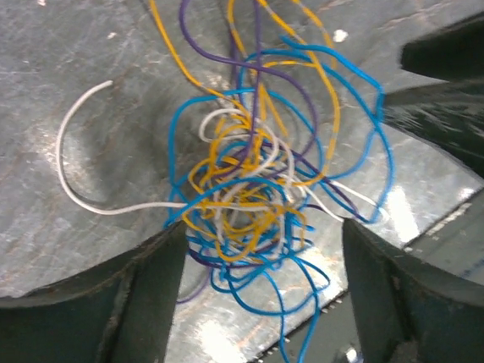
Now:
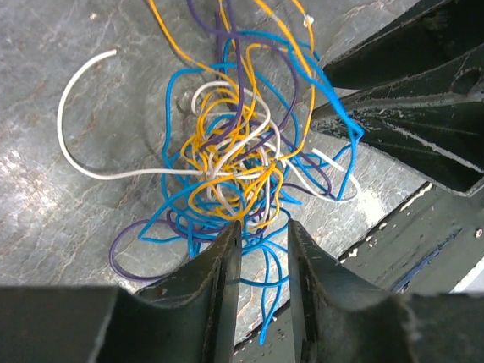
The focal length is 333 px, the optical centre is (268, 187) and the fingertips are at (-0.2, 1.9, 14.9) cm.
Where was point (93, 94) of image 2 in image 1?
[110, 115]
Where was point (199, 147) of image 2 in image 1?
[210, 175]
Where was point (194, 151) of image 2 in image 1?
[205, 180]
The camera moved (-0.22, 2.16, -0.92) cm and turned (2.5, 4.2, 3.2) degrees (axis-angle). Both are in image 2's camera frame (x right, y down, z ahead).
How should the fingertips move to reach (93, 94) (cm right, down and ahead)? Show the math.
In image 1: (110, 115)
Lens distortion: small
With the camera's turn undone = (110, 115) rotated by (-2.5, -4.2, -3.2) degrees = (77, 137)
Disparity in y = 137 - 94 = 43 px
Pixels from centre = 137 - 187 = -50 px
Depth = (focal length * move down - pixels from centre * move ahead) / disparity = (333 * 2.16 - (-50) * (-0.92)) / 43 = (719.28 - 46) / 43 = 673.28 / 43 = 15.7 cm
Right of the camera = (x - centre x) * depth / focal length = (93 - 268) * 15.7 / 333 = -8.3 cm
Down from the camera = (y - centre y) * depth / focal length = (94 - 187) * 15.7 / 333 = -4.4 cm
From the fingertips = (right, down, depth) - fingertips = (-8.3, -4.4, 15.7) - (-0.2, 1.9, 14.9) = (-8.1, -6.3, 0.8) cm
Would closing now pinch that exact spot? no
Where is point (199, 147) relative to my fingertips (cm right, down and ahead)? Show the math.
In image 1: (210, 175)
Lens distortion: small
With the camera's turn undone = (210, 175) rotated by (-2.5, -4.2, -3.2) degrees = (184, 193)
Disparity in y = 193 - 147 = 46 px
Pixels from centre = 193 - 187 = 6 px
Depth = (focal length * move down - pixels from centre * move ahead) / disparity = (333 * 2.16 - 6 * (-0.92)) / 46 = (719.28 - (-5.52)) / 46 = 724.8 / 46 = 15.8 cm
Right of the camera = (x - centre x) * depth / focal length = (199 - 268) * 15.8 / 333 = -3.3 cm
Down from the camera = (y - centre y) * depth / focal length = (147 - 187) * 15.8 / 333 = -1.9 cm
From the fingertips = (right, down, depth) - fingertips = (-3.3, -1.9, 15.8) - (-0.2, 1.9, 14.9) = (-3.1, -3.8, 0.9) cm
Would closing now pinch that exact spot? no
